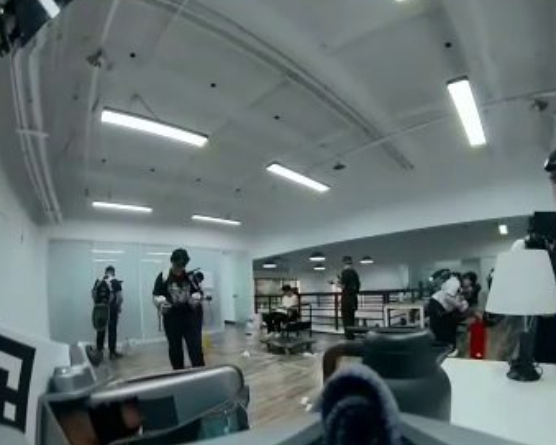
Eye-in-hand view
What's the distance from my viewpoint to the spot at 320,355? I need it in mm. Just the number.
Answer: 3442
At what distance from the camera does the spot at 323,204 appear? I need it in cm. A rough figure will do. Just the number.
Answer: 613
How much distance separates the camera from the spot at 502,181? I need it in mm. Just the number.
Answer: 3151
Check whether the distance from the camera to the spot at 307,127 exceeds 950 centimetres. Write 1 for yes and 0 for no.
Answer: 0
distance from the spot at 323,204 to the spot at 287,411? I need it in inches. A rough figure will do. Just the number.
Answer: 195
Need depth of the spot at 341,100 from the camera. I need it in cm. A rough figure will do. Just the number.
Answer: 323
